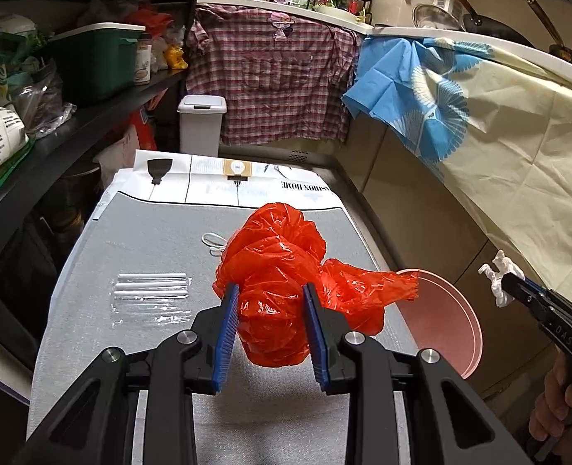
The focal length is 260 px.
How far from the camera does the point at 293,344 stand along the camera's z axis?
0.117 meters

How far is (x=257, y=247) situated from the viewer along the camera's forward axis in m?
0.119

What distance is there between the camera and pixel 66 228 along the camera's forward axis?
0.352 meters

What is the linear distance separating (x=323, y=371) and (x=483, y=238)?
611mm

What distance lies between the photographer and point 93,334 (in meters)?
0.199

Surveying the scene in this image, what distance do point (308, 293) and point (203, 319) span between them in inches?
1.77

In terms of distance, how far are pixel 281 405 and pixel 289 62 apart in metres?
1.192

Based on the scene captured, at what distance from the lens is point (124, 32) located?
1.024 feet

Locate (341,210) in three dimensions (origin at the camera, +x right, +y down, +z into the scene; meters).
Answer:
(0.107, -0.042, 0.484)

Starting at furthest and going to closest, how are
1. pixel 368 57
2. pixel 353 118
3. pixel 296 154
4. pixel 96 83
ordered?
1. pixel 296 154
2. pixel 353 118
3. pixel 368 57
4. pixel 96 83

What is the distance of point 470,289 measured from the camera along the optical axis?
497 mm

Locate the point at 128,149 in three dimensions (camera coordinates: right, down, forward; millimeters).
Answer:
(-410, -216, 551)

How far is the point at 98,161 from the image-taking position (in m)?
0.428

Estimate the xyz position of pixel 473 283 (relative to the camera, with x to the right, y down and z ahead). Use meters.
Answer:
(0.458, 0.126, 0.488)

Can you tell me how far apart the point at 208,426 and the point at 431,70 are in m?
0.921

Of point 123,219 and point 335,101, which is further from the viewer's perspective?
point 335,101

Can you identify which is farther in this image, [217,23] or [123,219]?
[217,23]

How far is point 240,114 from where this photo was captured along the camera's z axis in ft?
3.518

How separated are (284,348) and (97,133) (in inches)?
16.53

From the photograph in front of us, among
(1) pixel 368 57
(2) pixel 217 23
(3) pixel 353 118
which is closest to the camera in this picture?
(2) pixel 217 23

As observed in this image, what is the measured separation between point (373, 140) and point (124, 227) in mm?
947

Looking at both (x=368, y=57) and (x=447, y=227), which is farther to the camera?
(x=368, y=57)

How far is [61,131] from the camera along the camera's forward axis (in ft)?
0.780
